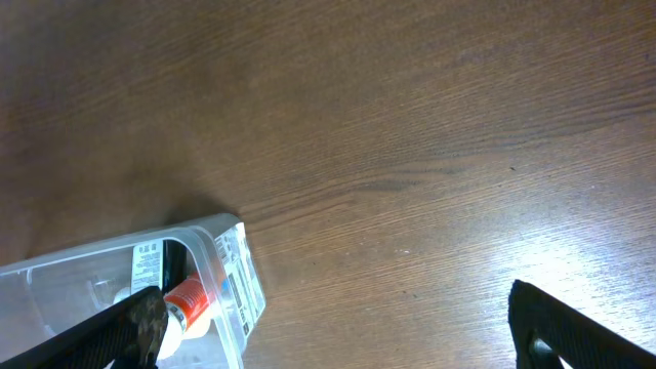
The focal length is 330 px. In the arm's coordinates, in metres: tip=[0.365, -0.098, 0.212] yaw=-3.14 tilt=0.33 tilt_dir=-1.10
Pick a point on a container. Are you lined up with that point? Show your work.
Container: pixel (59, 286)
Where the gripper would land: (362, 188)
Gap right in the picture ≈ -0.353 m
Gap up in the picture ≈ -0.128 m
Picture right, in the arm's axes = (cos(yaw), sin(yaw)) = (cos(-3.14), sin(-3.14)) = (-1.000, -0.002)
Picture up, in the arm's axes = (-sin(yaw), cos(yaw)) = (0.002, -1.000)
Move = gap right × picture right + gap up × picture up = -0.353 × (-1.000, -0.002) + (-0.128) × (0.002, -1.000) = (0.353, 0.129) m
Target = tip + move = (0.365, -0.098) + (0.353, 0.129) = (0.718, 0.031) m
Length of the move = √(0.353² + 0.129²) = 0.376 m
Lined up (within 0.02 m)? 0.376 ≥ 0.02, so no
